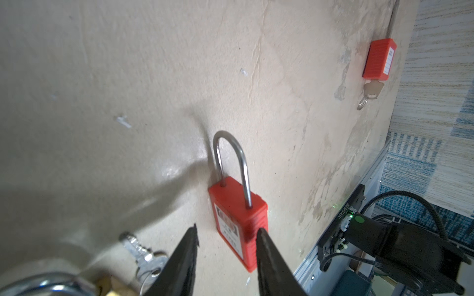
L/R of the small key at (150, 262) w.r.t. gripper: Left.
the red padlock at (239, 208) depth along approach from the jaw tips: 0.4in.
